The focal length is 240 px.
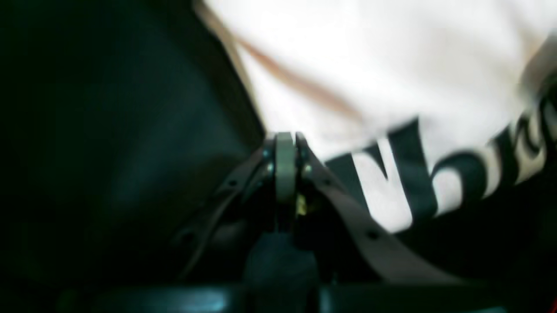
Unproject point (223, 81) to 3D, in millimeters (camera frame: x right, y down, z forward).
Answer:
(-36, -47, 142)

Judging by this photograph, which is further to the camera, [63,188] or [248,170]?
[63,188]

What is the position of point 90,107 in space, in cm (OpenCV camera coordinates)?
(-11.7, -3.2, 14.2)

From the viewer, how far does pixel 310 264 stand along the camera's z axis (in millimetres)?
157

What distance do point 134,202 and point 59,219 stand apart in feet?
0.17

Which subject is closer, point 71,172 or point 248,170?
point 248,170

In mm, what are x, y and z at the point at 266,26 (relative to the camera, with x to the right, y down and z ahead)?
(-10, -77, 138)

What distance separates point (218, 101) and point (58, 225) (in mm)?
133

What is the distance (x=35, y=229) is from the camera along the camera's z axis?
0.500 feet

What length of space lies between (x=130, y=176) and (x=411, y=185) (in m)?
0.18

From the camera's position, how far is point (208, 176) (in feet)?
0.49

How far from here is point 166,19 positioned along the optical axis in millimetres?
136

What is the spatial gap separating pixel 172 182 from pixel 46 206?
0.280ft

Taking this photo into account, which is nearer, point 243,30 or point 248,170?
point 248,170

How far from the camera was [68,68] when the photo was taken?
0.14 meters

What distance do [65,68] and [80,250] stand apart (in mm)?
115

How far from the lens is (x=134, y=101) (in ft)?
0.46

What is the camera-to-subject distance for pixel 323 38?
5.58 inches

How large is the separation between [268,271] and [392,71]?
15.1cm

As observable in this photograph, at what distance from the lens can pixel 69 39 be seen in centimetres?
13.7

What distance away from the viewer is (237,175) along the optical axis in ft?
0.30
